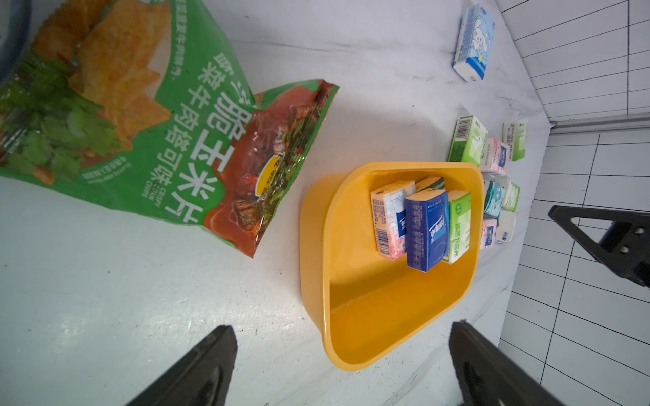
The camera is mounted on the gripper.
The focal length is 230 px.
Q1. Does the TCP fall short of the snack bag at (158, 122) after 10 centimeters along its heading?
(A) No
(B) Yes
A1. A

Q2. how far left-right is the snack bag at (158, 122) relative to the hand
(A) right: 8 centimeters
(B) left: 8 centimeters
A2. B

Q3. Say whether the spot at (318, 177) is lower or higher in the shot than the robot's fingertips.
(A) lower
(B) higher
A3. B

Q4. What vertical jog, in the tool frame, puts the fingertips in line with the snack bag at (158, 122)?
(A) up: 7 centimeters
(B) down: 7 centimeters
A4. A

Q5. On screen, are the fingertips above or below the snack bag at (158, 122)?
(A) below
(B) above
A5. A

